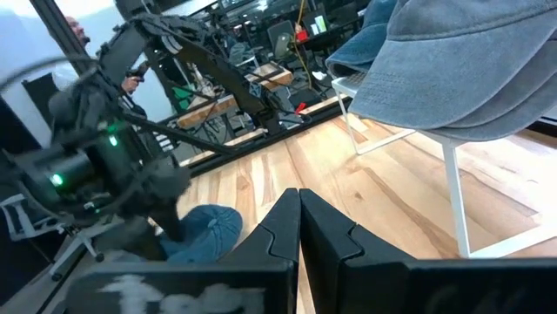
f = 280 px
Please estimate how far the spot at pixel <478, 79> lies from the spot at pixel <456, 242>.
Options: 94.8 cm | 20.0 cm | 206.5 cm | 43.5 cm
20.0 cm

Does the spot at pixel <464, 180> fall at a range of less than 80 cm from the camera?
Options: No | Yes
Yes

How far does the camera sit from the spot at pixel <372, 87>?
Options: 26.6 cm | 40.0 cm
26.6 cm

